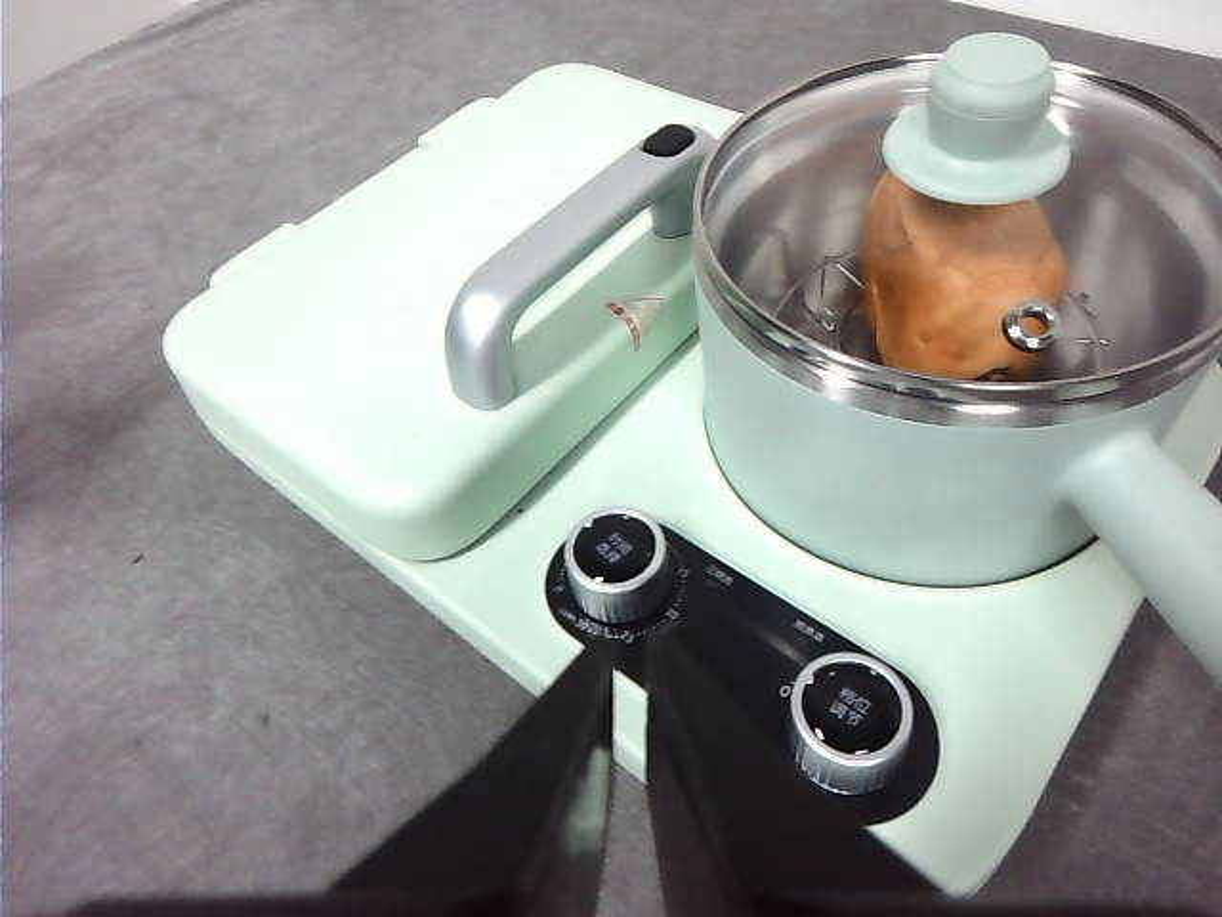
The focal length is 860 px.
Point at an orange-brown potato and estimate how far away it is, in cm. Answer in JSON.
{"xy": [948, 266], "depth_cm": 24.9}
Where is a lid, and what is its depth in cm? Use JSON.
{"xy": [308, 358], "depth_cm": 32.3}
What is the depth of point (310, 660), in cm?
34.4
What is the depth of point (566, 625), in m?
0.279
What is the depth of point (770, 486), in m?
0.278
